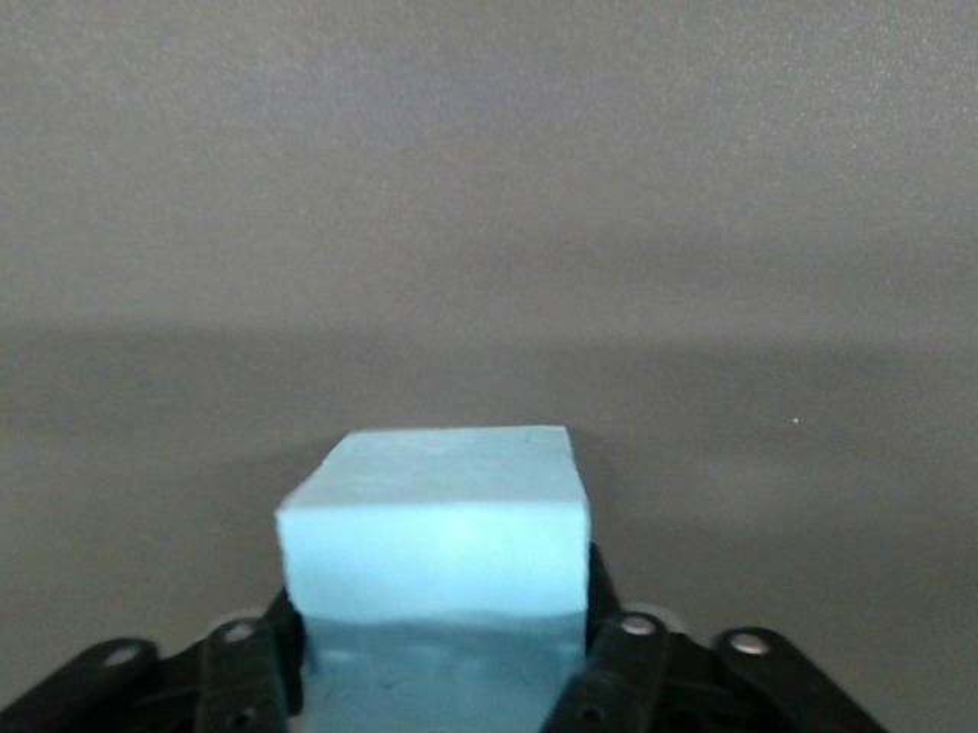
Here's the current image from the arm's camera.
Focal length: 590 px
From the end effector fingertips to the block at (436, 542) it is 0.054 m.
